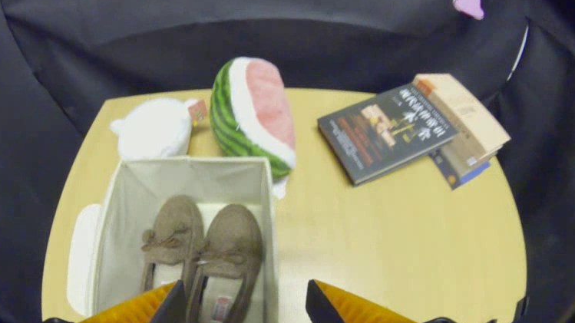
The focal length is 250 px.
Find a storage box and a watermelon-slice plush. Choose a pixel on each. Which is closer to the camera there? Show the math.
Storage box: at (225, 180), depth ≈ 34.3 cm
Watermelon-slice plush: at (252, 125), depth ≈ 38.1 cm
Comparison: 34.3 < 38.1
Answer: storage box
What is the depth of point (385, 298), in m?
0.33
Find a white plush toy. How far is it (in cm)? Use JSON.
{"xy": [153, 130], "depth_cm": 40.6}
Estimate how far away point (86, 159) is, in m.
0.51
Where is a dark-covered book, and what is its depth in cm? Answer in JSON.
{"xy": [388, 129], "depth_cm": 44.1}
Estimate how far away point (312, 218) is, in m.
0.42
